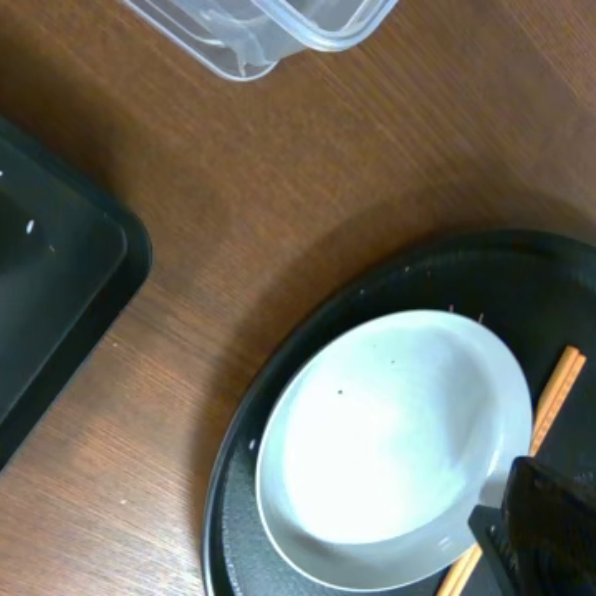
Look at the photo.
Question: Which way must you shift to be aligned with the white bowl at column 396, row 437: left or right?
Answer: The answer is right.

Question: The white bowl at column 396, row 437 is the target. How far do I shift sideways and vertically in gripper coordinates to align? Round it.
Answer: Move 10 centimeters right and 16 centimeters down.

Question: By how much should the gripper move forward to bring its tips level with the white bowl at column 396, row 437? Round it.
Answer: 20 centimeters forward.

